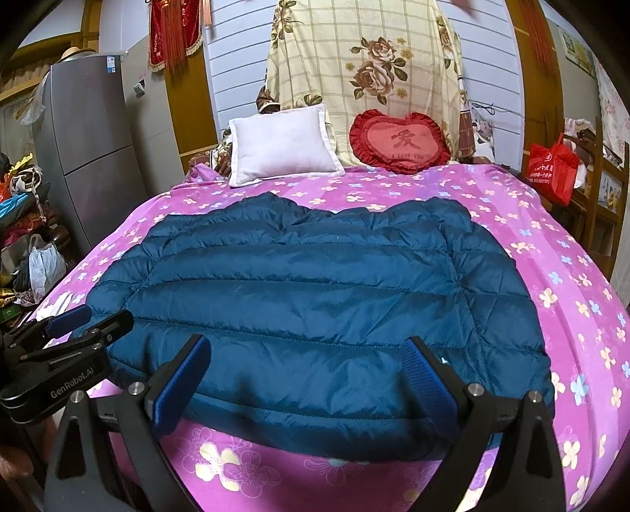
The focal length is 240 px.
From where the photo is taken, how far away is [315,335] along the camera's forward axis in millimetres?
169

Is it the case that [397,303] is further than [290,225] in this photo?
No

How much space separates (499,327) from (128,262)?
443 mm

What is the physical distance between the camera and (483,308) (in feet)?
0.54

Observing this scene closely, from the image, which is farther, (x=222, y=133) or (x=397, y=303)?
(x=222, y=133)

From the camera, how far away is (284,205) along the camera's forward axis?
0.31 m

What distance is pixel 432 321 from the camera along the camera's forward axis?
0.17 meters

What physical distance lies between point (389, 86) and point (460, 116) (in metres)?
0.34

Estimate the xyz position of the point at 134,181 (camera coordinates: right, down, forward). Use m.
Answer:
(-1.078, -0.557, 1.179)

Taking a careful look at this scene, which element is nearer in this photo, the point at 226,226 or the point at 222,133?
the point at 226,226

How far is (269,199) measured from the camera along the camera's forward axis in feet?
1.04

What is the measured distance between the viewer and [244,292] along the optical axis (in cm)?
20.1

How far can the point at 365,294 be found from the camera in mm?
191

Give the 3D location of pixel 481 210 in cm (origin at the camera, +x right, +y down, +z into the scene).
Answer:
(45.5, -15.2, 48.3)

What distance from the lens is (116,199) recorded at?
107.5 centimetres

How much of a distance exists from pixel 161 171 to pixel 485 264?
194.9 cm

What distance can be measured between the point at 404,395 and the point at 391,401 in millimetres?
10
